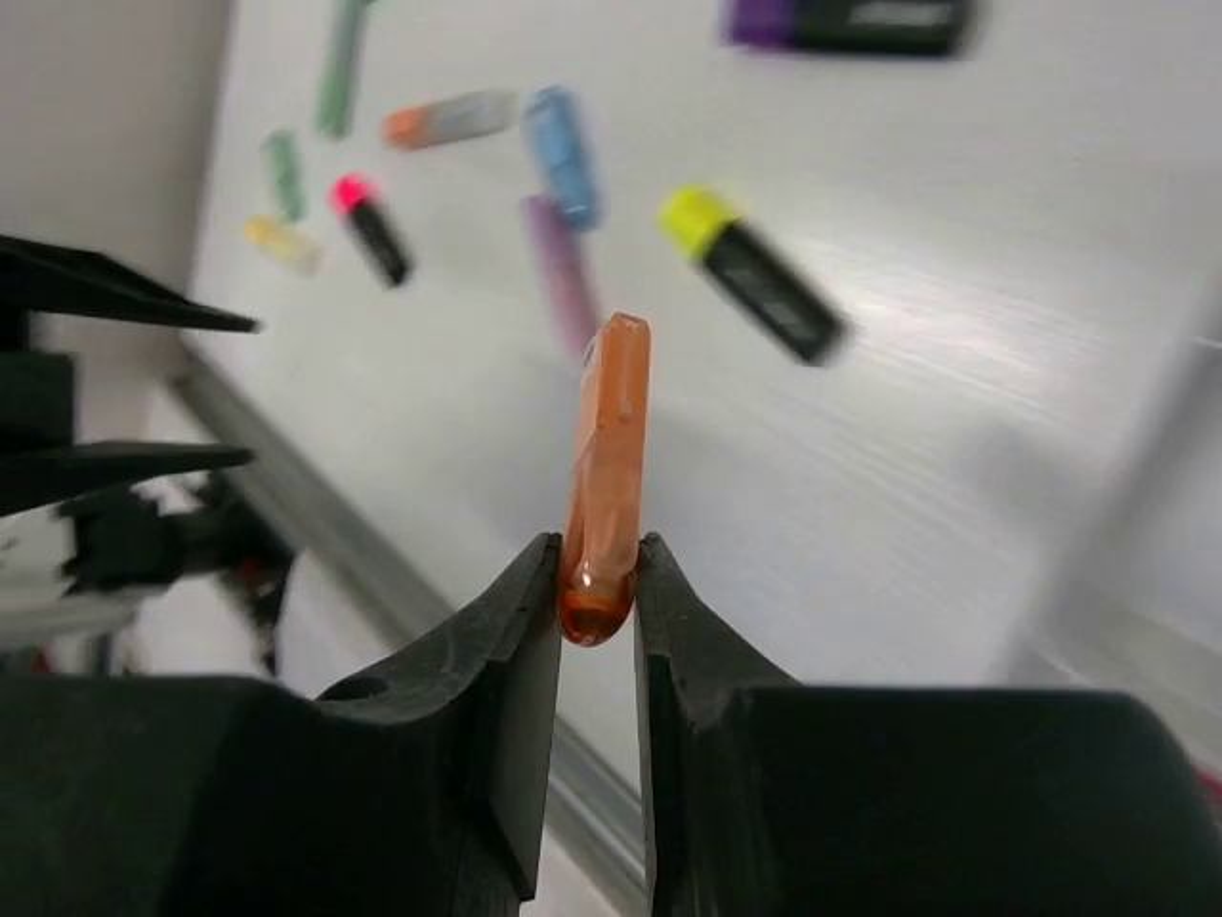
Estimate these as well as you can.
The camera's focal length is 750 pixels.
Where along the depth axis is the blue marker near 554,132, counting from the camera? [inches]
16.4
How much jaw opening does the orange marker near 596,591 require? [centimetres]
1.3
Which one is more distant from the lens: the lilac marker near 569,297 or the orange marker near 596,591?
lilac marker
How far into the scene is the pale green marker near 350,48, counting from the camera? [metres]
0.557
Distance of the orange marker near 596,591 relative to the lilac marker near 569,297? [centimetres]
30.9
